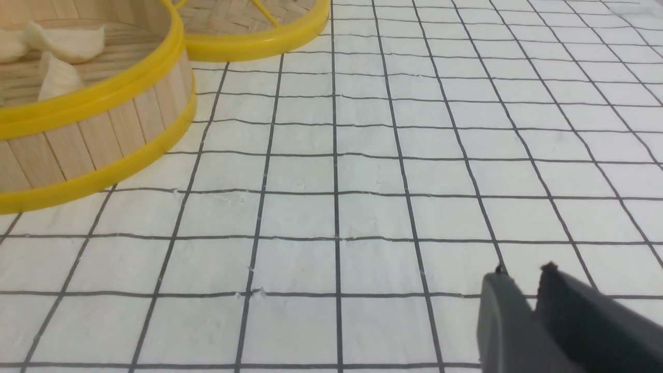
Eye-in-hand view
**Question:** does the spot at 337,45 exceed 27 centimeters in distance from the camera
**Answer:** yes

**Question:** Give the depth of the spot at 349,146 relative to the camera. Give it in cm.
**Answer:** approx. 35.5 centimeters

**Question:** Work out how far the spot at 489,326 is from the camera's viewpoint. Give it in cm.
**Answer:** approx. 9.1 centimeters

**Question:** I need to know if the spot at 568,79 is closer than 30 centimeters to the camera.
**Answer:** no

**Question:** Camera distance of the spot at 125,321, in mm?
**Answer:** approx. 241 millimeters

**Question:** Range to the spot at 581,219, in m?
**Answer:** approx. 0.307 meters

